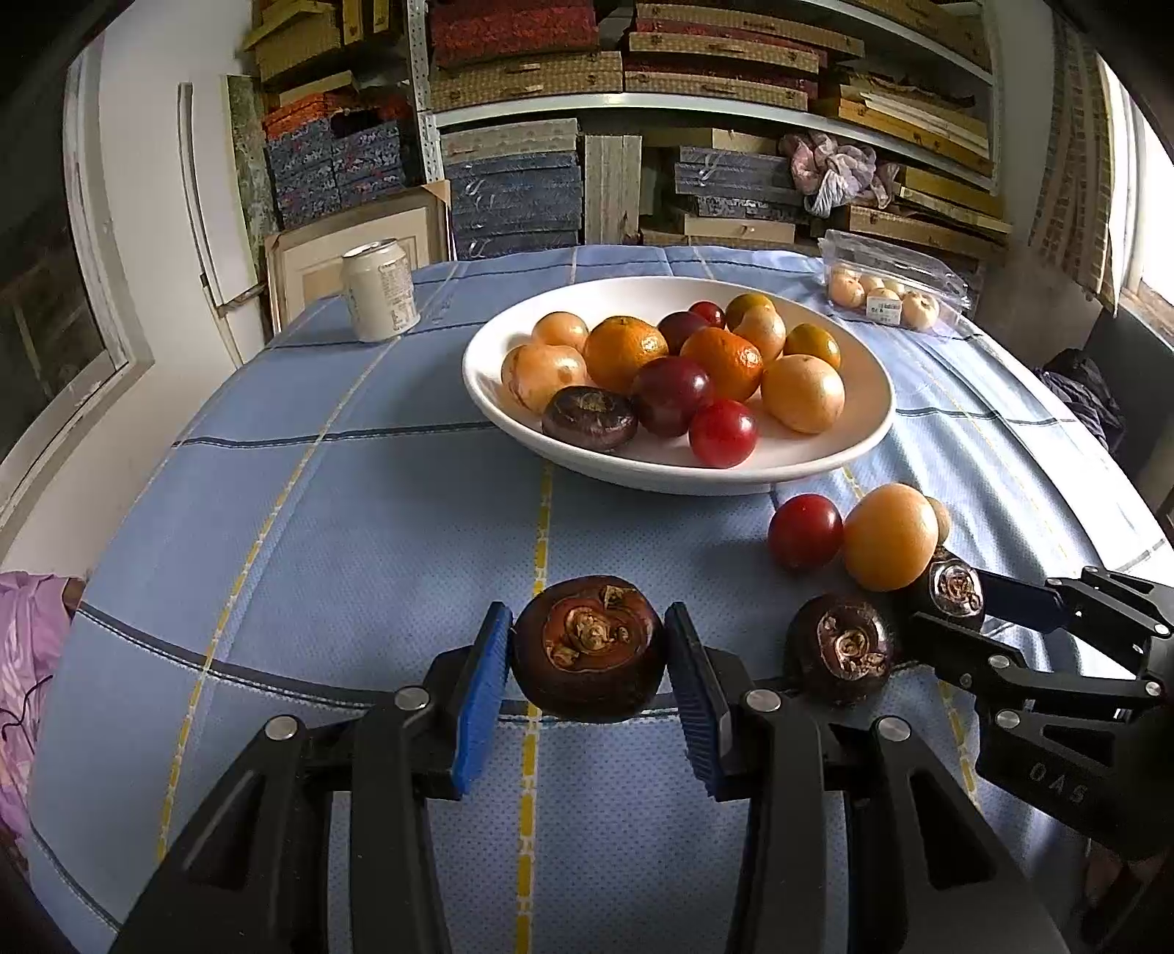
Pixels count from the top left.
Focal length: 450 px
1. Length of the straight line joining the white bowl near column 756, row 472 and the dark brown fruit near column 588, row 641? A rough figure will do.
9 cm.
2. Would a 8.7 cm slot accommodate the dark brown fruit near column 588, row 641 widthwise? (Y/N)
Y.
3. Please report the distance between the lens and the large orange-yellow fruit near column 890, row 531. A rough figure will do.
14 cm.
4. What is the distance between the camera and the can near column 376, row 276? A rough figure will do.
32 cm.
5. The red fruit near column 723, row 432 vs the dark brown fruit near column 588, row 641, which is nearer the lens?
The dark brown fruit.
